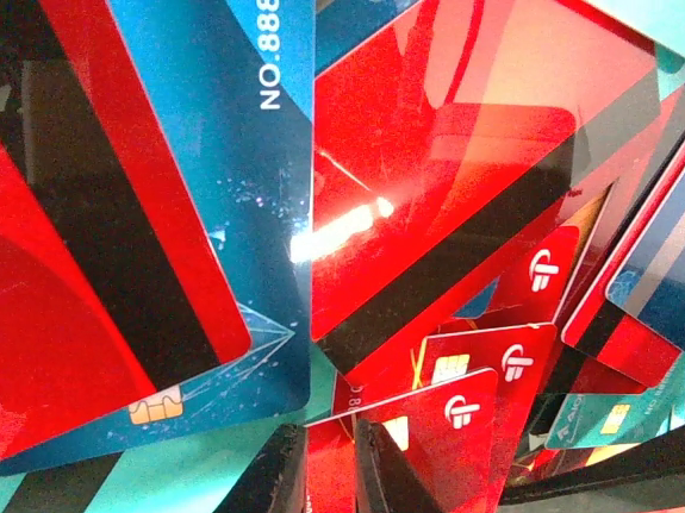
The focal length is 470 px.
Looking at the red VIP card @ (438, 423), you'd find the gripper off to the left in this shot.
In this shot, the vertical image direction of the red VIP card @ (438, 423) with respect to the red credit card @ (443, 183) is down.
The gripper is, relative to the red credit card @ (443, 183) in this image, on the left.
